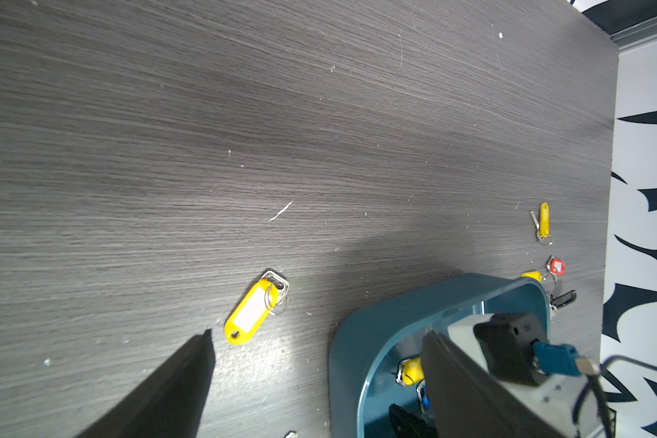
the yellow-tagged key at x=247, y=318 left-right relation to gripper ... left
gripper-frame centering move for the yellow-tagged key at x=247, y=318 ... left: 4.9cm, down: 6.1cm
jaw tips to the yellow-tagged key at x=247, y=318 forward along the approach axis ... 6.8cm
